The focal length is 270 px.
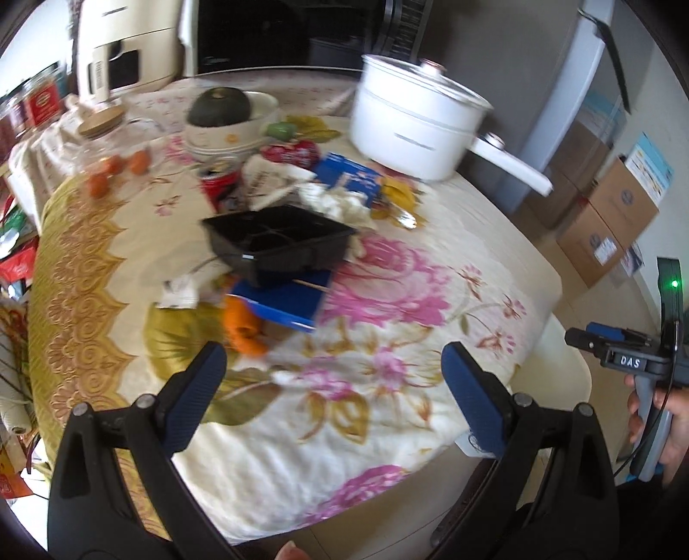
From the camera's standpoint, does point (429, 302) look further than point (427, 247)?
No

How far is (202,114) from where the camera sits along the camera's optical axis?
0.296 metres

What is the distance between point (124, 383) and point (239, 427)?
4.56 inches

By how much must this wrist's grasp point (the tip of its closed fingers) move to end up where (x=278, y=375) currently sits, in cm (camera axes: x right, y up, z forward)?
(-4.5, -5.4, 7.9)

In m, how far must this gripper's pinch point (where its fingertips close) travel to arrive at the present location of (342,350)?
0.111

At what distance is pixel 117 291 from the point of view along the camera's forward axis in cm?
21.5

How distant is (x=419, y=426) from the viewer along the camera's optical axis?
0.199 metres

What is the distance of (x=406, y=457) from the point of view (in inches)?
7.30

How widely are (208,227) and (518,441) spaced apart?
0.832 ft

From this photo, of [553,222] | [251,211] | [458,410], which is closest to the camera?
[458,410]

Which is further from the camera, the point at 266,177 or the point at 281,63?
the point at 281,63

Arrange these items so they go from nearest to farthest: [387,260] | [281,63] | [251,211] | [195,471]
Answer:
[195,471] → [251,211] → [387,260] → [281,63]

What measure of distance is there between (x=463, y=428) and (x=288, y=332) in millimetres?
194

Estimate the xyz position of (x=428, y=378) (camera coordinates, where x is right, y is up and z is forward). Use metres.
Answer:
(0.090, -0.101, 0.223)

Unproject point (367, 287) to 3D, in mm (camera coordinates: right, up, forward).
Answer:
(36, -17, 275)

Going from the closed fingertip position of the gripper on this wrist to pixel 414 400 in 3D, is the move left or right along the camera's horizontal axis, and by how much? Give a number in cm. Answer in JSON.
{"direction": "right", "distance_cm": 7.4}

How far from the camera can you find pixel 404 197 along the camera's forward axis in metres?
0.365

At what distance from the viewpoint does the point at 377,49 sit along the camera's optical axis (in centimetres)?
38.9

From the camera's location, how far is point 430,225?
0.360m

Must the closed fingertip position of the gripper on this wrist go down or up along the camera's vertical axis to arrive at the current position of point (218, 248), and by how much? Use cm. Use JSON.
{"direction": "up", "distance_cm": 5.4}

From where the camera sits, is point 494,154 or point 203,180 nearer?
point 203,180

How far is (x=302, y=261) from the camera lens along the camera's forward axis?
20.8cm

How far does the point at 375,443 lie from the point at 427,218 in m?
0.305

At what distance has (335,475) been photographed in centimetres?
16.6

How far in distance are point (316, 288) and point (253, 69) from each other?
0.434 meters

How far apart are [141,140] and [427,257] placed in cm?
54.2

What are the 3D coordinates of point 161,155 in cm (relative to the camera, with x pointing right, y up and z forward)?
(-29.7, 20.1, 35.7)
